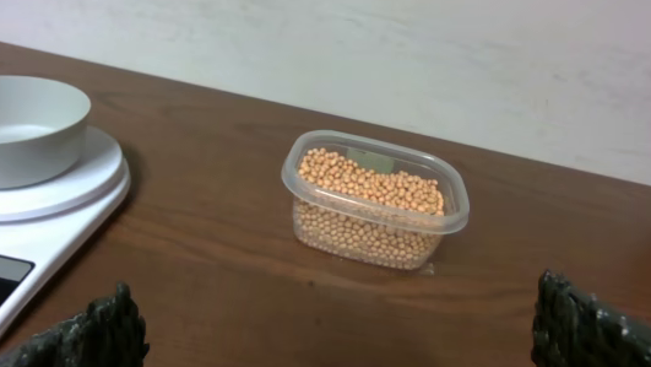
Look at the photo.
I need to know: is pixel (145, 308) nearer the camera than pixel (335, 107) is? Yes
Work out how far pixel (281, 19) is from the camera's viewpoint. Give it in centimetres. About 56.0 centimeters
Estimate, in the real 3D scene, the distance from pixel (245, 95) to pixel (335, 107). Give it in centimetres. About 14.1 centimeters
